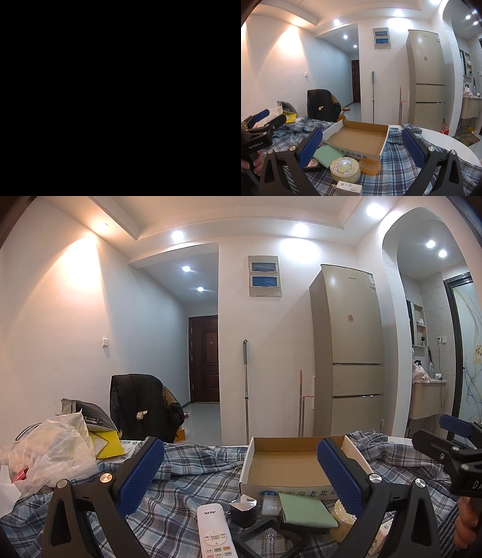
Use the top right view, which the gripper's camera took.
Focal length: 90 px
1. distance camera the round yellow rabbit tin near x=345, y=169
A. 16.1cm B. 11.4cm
A. 16.1cm
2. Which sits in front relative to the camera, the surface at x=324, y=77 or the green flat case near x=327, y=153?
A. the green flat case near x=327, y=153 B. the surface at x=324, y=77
A. the green flat case near x=327, y=153
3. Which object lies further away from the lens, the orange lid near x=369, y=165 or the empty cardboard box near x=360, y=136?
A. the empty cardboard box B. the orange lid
A. the empty cardboard box
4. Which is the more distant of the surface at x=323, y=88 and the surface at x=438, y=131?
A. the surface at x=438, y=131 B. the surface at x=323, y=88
B. the surface at x=323, y=88
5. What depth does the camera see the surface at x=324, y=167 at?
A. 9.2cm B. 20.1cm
B. 20.1cm
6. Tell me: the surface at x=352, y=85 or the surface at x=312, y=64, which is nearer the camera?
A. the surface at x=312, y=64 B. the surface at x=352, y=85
A. the surface at x=312, y=64
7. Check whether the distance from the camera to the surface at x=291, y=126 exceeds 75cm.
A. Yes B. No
B. No
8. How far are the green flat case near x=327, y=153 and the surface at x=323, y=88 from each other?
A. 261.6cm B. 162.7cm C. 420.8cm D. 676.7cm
A. 261.6cm
